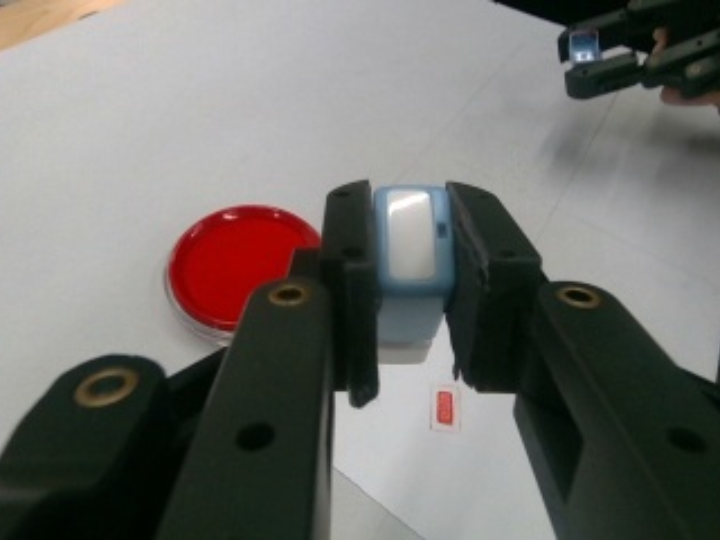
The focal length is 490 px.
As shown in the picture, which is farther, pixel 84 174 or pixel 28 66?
pixel 28 66

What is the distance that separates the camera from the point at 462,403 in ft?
0.716

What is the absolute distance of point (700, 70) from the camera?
258 millimetres

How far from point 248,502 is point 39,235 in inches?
10.65

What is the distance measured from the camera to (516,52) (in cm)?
42.0

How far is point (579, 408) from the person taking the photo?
63mm

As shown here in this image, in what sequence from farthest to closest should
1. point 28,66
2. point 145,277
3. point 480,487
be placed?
point 28,66
point 145,277
point 480,487

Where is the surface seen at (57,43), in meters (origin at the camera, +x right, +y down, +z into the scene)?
(-0.235, -0.176, 0.381)

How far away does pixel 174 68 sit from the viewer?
37.0cm

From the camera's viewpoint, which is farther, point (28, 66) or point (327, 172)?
point (28, 66)

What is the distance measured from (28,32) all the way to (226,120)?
0.754 feet

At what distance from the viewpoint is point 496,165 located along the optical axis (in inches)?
12.78

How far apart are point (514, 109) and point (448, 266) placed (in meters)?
0.310

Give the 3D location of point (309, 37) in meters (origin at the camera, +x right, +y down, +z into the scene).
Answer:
(-0.043, -0.198, 0.414)

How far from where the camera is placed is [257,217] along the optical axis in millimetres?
259

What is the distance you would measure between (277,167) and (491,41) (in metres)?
0.251

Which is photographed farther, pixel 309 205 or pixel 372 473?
pixel 309 205

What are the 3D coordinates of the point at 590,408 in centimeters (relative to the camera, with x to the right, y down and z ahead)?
(2.9, 1.7, 6.0)

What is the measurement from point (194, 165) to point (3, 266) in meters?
0.115

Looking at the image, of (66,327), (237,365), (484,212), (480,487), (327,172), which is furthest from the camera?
(327,172)

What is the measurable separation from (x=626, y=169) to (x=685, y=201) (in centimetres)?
4.2

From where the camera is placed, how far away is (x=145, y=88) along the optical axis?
1.151ft

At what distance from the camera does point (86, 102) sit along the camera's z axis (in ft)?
1.102
